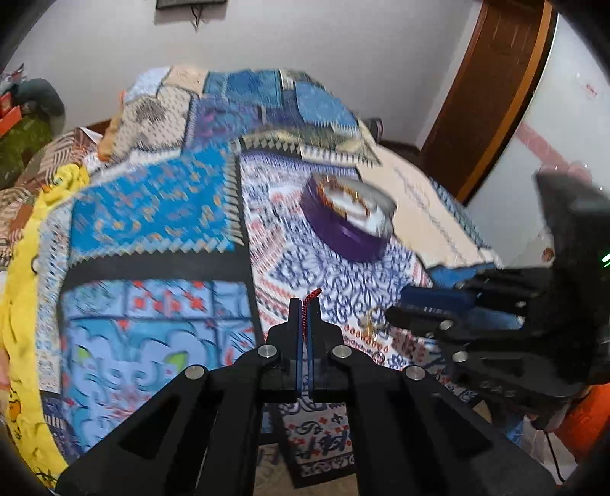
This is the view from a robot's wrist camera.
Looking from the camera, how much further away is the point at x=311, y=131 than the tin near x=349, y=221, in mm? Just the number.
175

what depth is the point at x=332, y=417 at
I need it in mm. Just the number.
117

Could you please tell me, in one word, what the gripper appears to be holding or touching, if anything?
Bracelet

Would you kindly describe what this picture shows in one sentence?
A black robotic gripper reaches over a bed covered with a colorful patchwork-style spread, on which a purple container and some small pieces of jewelry are lying, with a brown door in the background.

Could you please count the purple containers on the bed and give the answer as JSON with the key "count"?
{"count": 1}

